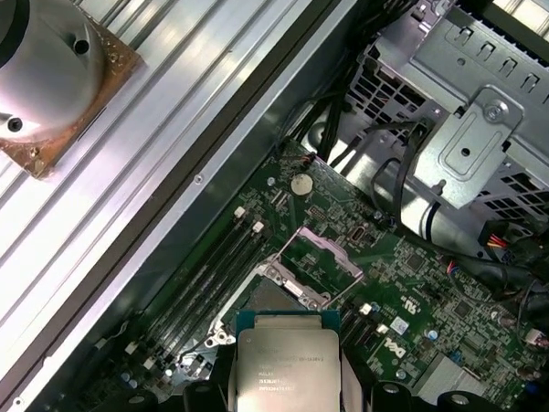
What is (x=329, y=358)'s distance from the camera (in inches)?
5.68

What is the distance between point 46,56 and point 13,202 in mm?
147

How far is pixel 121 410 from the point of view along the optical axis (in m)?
0.091

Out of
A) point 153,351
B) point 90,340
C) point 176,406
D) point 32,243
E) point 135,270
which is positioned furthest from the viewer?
point 32,243

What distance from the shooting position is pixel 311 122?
13.85 inches

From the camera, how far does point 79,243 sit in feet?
1.112

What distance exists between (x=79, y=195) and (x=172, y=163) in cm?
9.6

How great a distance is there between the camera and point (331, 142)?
34.4 cm

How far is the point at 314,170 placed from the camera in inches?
13.09

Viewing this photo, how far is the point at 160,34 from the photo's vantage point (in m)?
0.364

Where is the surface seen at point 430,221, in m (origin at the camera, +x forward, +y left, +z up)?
(0.330, -0.142, -0.014)

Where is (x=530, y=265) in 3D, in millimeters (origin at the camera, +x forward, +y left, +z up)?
(272, -193, -45)

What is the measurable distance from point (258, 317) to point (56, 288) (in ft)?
0.896

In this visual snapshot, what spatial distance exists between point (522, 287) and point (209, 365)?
28.1cm

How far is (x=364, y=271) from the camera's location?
0.323 meters

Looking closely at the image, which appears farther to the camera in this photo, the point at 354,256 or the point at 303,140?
the point at 303,140

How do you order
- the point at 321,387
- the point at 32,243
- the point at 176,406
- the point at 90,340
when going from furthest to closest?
the point at 32,243 → the point at 90,340 → the point at 321,387 → the point at 176,406

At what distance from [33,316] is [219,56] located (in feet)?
1.009

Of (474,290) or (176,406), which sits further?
(474,290)

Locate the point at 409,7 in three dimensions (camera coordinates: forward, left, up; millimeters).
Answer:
(239, -89, 131)

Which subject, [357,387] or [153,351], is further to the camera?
[153,351]

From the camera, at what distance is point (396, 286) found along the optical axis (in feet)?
1.056

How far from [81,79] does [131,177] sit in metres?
0.098
